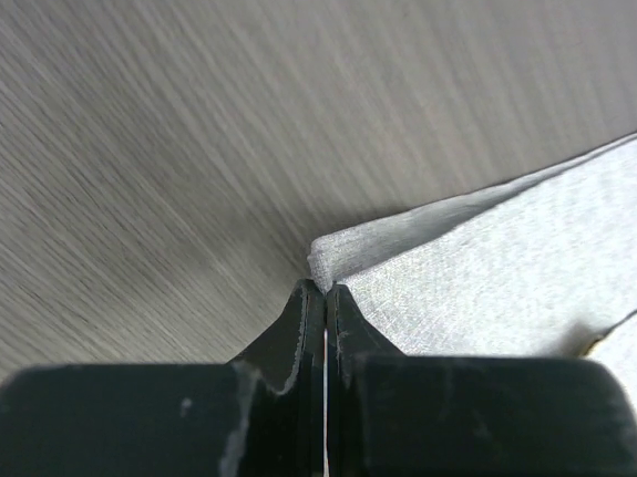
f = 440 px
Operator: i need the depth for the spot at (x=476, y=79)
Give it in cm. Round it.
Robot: About 23 cm
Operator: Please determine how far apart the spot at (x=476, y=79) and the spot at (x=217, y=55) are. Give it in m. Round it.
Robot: About 0.14 m
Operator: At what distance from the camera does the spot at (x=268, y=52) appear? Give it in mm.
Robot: About 173 mm
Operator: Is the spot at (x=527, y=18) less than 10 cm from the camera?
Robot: No
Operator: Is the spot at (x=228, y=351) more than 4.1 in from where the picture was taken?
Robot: Yes
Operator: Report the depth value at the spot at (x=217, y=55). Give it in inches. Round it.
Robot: About 6 in
